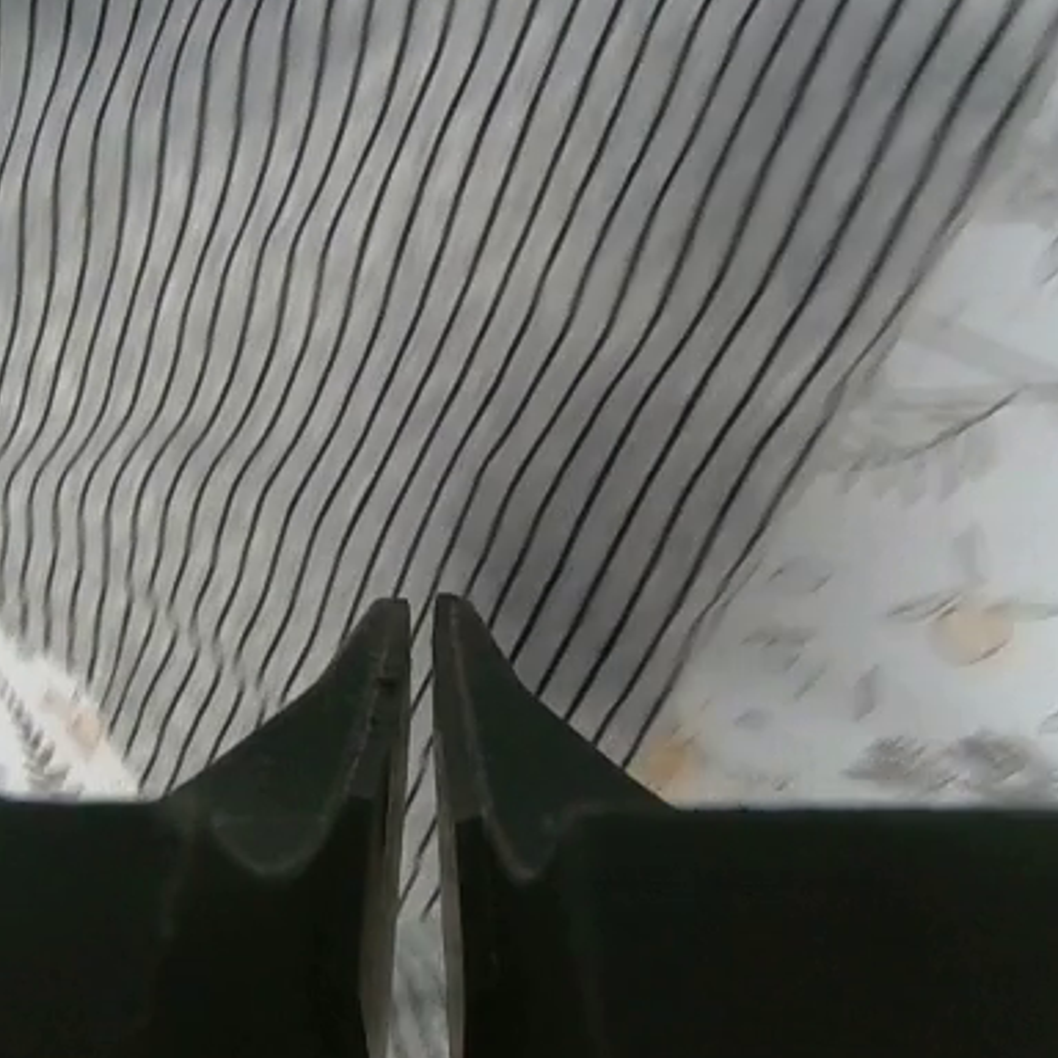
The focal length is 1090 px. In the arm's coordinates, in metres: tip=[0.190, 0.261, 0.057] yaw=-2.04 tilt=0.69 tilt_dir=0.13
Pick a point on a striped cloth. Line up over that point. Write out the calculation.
Striped cloth: at (433, 202)
Going straight down, the gripper lands at: (531, 524)
Offset right in the image: about -0.018 m
Offset up in the image: about 0.054 m
Image right, in the arm's axes = (cos(yaw), sin(yaw)) = (cos(-2.04), sin(-2.04)) = (-0.452, -0.892)
Image up, in the arm's axes = (-sin(yaw), cos(yaw)) = (0.892, -0.452)
Move = offset right * image right + offset up * image up = -0.018 * (-0.452, -0.892) + 0.054 * (0.892, -0.452) = (0.056, -0.008) m
Goal = tip + move = (0.190, 0.261) + (0.056, -0.008) = (0.246, 0.253) m
Distance to move = sqrt(0.056^2 + (-0.008)^2) = 0.057 m
Lined up before the move (within 0.02 m)? 0.057 >= 0.02, so no
